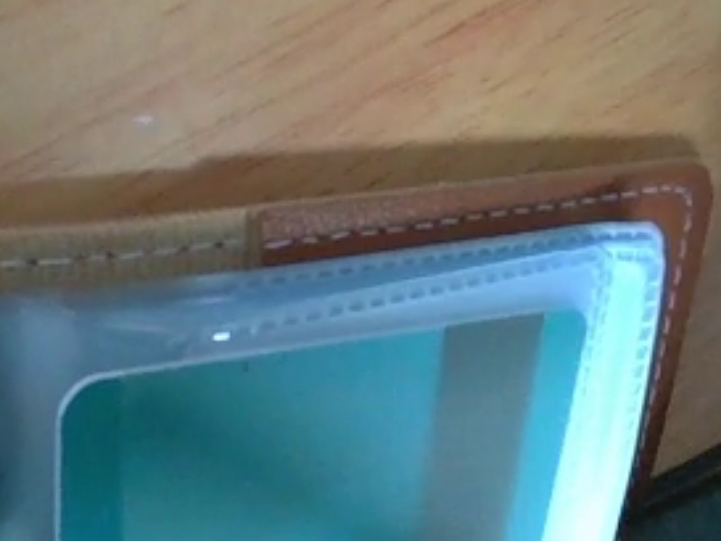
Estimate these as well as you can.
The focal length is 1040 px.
the point at column 175, row 257 distance from viewpoint: 8 centimetres
the point at column 471, row 122 distance from viewpoint: 10 centimetres
the point at column 178, row 217 distance from viewpoint: 8 centimetres
the point at column 452, row 344 distance from viewpoint: 10 centimetres
the point at column 254, row 207 distance from viewpoint: 9 centimetres
the point at column 270, row 236 distance from viewpoint: 9 centimetres
